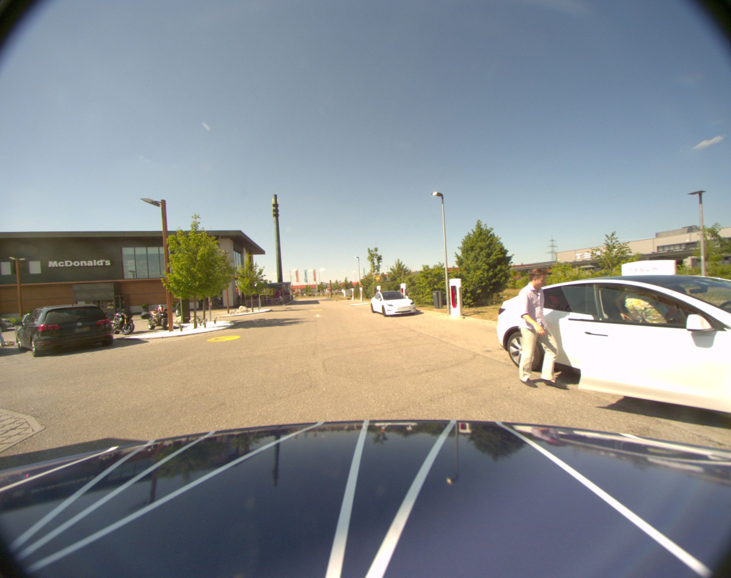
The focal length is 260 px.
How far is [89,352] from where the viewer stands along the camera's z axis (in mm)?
8791

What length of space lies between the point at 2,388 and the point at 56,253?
35.4 m

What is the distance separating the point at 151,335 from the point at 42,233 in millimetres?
28295

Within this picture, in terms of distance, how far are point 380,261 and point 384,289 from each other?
354 cm

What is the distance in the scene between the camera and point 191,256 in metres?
11.2

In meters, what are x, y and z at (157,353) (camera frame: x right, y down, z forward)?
(-6.46, 1.90, 7.94)

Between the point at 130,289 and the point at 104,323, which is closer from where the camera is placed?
the point at 104,323

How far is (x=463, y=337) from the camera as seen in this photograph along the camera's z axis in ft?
27.8

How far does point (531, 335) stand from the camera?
3.84m

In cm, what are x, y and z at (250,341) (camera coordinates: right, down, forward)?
(-416, 177, 919)

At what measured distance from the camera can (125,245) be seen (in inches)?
1158

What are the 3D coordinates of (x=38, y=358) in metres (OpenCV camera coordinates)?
(-10.05, 2.03, 7.85)

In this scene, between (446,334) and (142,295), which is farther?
(142,295)

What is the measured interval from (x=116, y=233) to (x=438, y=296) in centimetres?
3431

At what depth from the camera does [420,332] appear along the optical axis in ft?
32.4

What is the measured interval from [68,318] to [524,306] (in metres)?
12.7

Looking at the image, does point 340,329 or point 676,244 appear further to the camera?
point 676,244

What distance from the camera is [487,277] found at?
1521 cm

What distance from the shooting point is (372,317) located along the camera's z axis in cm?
1540

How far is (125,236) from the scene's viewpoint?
27906 millimetres

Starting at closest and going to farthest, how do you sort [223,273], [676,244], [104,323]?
[104,323]
[223,273]
[676,244]

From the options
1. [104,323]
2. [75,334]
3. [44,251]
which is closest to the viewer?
[75,334]

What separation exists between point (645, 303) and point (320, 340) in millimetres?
7770
